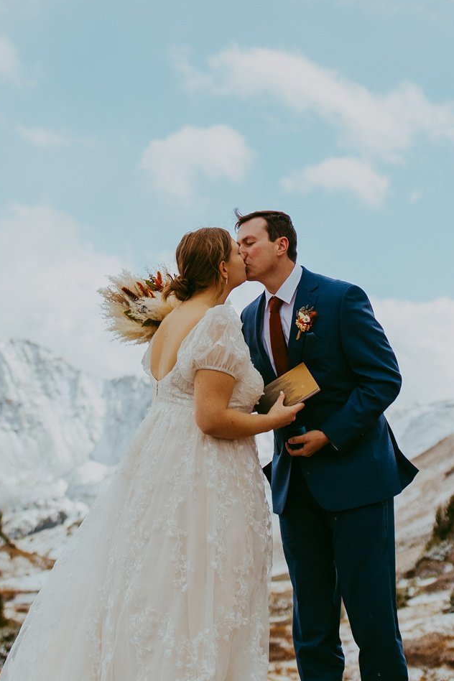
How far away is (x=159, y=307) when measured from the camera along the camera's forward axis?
6448mm

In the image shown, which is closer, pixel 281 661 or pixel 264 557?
pixel 264 557

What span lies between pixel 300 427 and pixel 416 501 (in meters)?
77.4

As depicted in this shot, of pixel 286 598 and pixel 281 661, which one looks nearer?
pixel 281 661

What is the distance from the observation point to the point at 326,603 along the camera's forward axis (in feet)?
19.9

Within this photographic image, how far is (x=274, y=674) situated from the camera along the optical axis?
94.8ft

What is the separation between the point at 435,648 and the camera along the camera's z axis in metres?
29.3

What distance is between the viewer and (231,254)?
6189 millimetres

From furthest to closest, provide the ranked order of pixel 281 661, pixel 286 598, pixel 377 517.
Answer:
pixel 286 598
pixel 281 661
pixel 377 517

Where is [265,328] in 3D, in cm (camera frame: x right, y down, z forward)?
(28, -9, 638)

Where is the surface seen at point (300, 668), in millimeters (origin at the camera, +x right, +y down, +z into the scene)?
(483, 2109, 6090)

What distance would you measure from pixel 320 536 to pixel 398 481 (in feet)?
2.06

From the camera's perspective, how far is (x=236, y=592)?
19.5 feet

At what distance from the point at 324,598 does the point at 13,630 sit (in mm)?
30600

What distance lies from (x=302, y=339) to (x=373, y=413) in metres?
0.73

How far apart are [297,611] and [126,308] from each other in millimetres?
2407

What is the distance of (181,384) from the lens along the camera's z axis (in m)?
6.15

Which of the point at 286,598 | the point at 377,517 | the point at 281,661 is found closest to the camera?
the point at 377,517

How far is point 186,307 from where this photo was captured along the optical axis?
246 inches

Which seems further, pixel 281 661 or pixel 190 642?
pixel 281 661

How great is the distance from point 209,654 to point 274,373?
184 centimetres

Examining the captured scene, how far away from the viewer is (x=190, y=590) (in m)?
5.93

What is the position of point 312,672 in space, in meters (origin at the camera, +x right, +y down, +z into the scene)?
(0.54, 2.07, 5.90)
